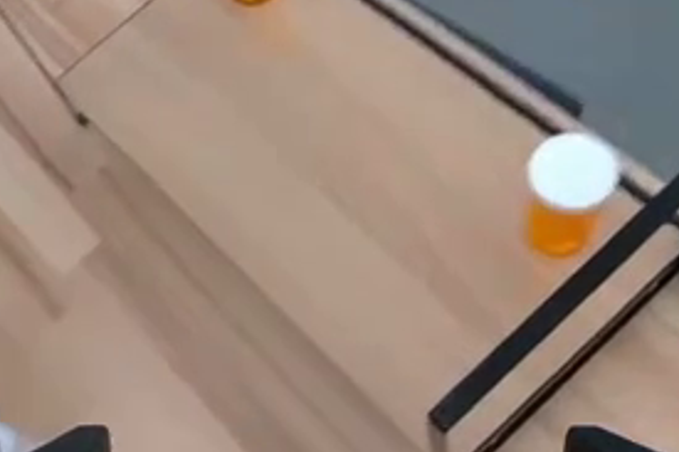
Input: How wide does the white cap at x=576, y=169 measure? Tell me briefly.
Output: The white cap at x=576, y=169 is roughly 4.4 centimeters across.
